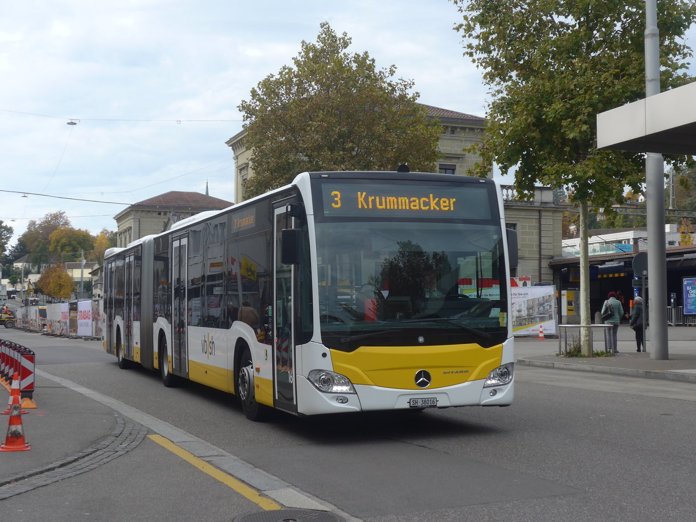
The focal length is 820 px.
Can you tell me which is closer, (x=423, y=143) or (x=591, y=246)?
(x=423, y=143)

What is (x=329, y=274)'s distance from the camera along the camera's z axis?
866 centimetres

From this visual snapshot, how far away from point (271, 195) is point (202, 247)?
3.42 metres

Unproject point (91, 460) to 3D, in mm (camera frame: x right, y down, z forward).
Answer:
(-2448, 1910, 7863)

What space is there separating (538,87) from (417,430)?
1266 cm

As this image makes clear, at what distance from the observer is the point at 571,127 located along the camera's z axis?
1944 centimetres

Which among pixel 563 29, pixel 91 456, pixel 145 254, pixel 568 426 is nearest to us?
pixel 91 456

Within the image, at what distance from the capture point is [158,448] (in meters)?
8.59

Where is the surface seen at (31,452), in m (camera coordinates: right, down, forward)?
(-3.11, 1.88, 8.08)

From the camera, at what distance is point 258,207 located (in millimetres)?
10477

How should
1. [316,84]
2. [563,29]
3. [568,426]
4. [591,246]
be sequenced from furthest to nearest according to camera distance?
[591,246] → [316,84] → [563,29] → [568,426]

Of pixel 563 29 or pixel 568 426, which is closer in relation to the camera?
pixel 568 426

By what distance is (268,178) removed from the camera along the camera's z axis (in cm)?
3116

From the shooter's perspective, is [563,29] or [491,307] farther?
[563,29]

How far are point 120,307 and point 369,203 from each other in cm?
1295

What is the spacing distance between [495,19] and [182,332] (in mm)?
11840

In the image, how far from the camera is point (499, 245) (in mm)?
9328

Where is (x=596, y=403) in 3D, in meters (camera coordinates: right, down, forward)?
(3.59, 2.07, 11.89)

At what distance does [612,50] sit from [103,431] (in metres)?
15.8

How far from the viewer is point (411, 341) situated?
28.7ft

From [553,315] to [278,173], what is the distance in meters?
12.1

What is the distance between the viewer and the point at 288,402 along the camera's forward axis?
29.9ft

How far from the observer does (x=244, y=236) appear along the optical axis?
10898 mm
